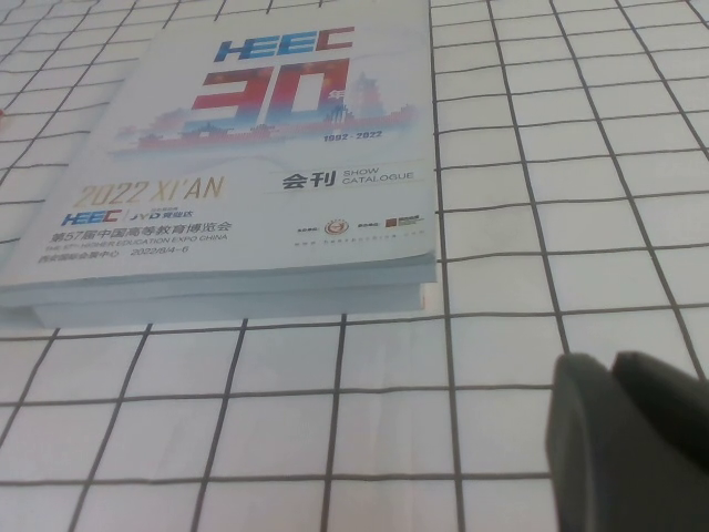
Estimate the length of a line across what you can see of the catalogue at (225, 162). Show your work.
Actual size ≈ 23.9 cm
Endpoints: (64, 171), (433, 152)
Size in the image = sqrt((433 - 64)^2 + (171 - 152)^2) = 369 px
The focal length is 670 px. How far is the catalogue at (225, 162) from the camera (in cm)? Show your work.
Distance = focal length * actual size / size in the image = 670 * 23.9 / 369 = 43.4 cm
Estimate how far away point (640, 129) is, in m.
0.39
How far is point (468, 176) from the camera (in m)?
0.40
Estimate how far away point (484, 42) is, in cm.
51.6
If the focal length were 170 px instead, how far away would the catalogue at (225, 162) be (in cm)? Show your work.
Distance = focal length * actual size / size in the image = 170 * 23.9 / 369 = 11.0 cm
